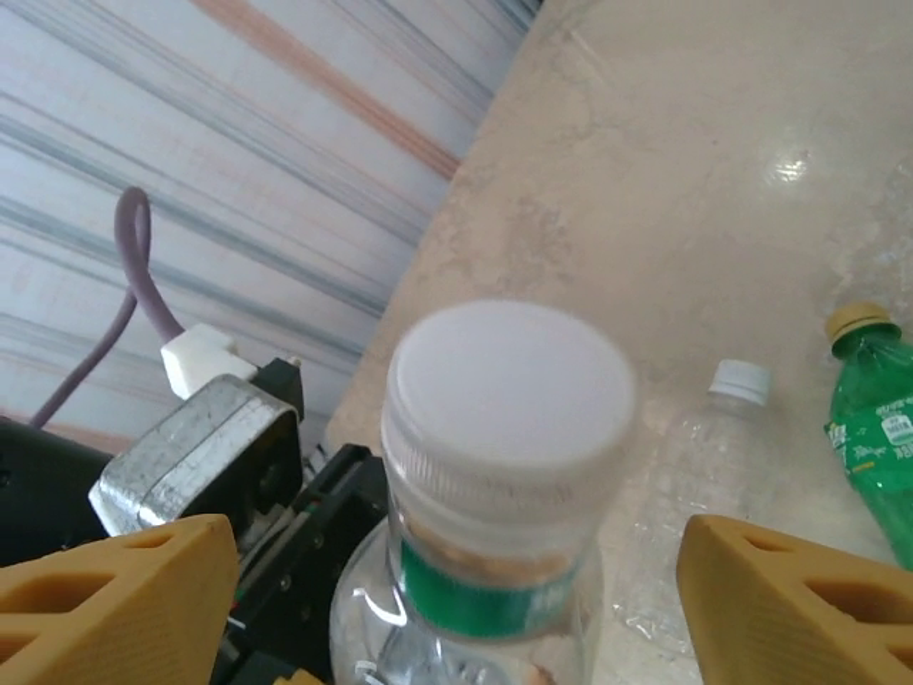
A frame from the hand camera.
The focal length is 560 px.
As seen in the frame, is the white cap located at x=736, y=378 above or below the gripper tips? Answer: In the frame, the white cap located at x=736, y=378 is above the gripper tips.
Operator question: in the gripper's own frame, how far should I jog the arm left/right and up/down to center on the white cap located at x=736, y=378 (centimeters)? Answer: Aligning the claw with the white cap located at x=736, y=378 in the tool frame takes 17.2cm to the right and 10.6cm down.
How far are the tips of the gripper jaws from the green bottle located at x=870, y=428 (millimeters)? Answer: Roughly 269mm.
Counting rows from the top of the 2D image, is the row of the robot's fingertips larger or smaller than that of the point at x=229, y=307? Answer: The row number is larger for the robot's fingertips.
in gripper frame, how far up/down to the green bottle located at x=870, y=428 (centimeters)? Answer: The up/down move of the end effector in its own frame that lines it up with the green bottle located at x=870, y=428 is 8.8cm down.
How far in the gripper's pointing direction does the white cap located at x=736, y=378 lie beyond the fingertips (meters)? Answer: 0.232m.
